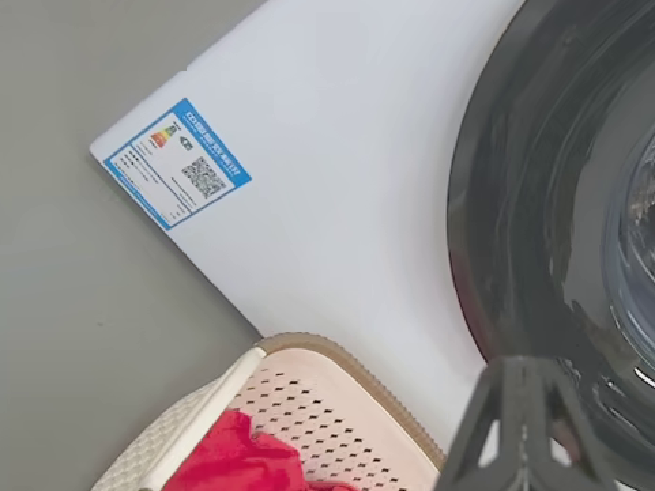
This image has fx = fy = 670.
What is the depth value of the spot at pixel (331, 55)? 17.1 inches
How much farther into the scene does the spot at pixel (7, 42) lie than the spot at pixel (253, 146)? 3.7 inches
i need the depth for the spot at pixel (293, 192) 20.0 inches
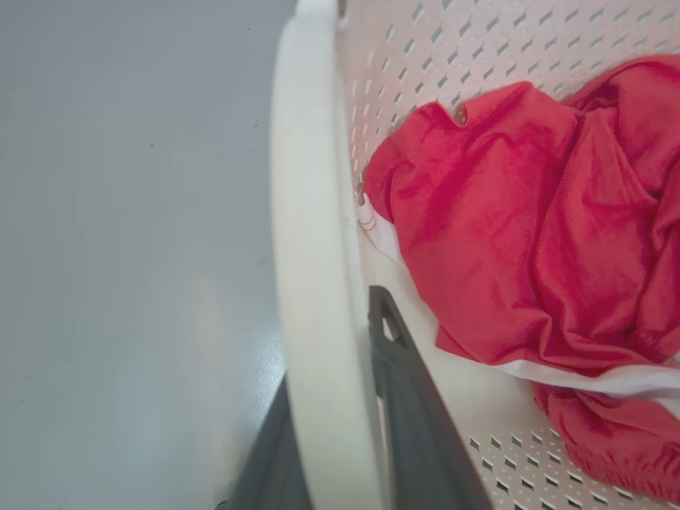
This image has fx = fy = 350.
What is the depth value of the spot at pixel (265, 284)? 8.0 inches
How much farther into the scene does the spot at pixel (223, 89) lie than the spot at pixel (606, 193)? 2.0 inches
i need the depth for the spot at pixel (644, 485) 5.1 inches
